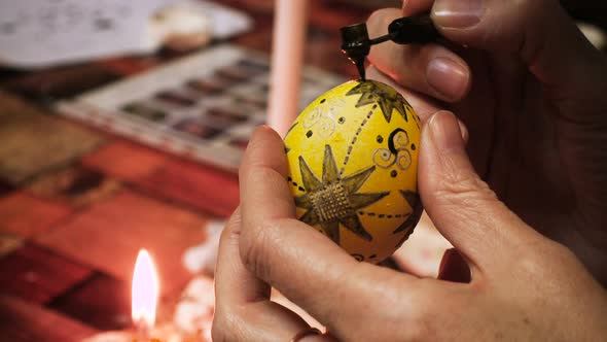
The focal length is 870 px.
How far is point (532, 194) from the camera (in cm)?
34.8
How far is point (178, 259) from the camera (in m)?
0.364
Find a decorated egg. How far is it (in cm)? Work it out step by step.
Position in the image: (357, 167)
Edge pixels: (347, 82), (367, 260)
Size in the image = sqrt((367 - 347)^2 + (260 - 82)^2) = 179 px
Actual size ≈ 5.3 cm
Distance from the camera = focal length * actual size / size in the image = 870 * 5.3 / 179 = 25.8 cm
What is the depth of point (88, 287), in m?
0.346
